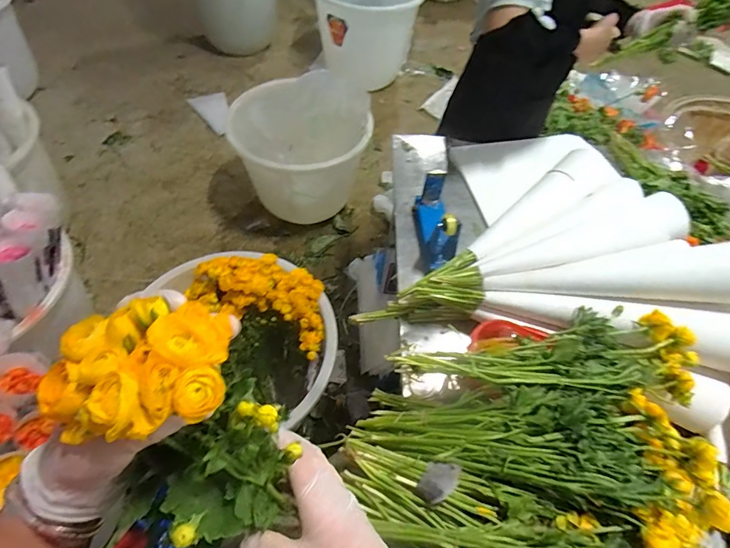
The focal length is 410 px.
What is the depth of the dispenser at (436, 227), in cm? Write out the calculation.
Edge pixels: (428, 172), (444, 263)
True size: about 19.2 cm
Apparent size = sqrt((444 - 428)^2 + (263 - 172)^2) = 92 px
Distance from the camera = focal length * true size / apparent size = 410 * 19.2 / 92 = 85.6 cm
